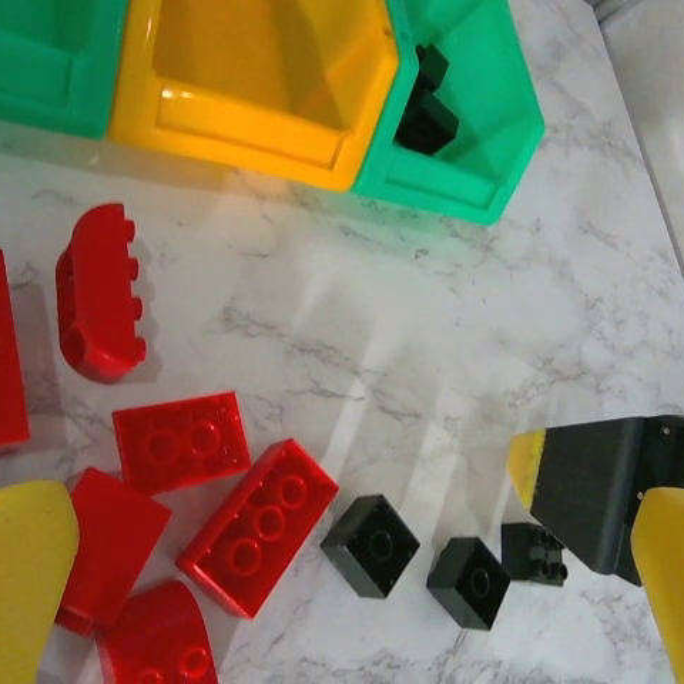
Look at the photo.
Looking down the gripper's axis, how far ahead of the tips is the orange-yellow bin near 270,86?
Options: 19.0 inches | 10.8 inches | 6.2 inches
10.8 inches
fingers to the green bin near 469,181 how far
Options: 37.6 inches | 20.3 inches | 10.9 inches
10.9 inches
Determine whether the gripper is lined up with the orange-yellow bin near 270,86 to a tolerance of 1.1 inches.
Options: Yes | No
No
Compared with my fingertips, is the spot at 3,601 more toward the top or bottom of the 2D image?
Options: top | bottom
bottom
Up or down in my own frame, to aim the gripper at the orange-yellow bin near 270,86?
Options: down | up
up
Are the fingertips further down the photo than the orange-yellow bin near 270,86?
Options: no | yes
yes
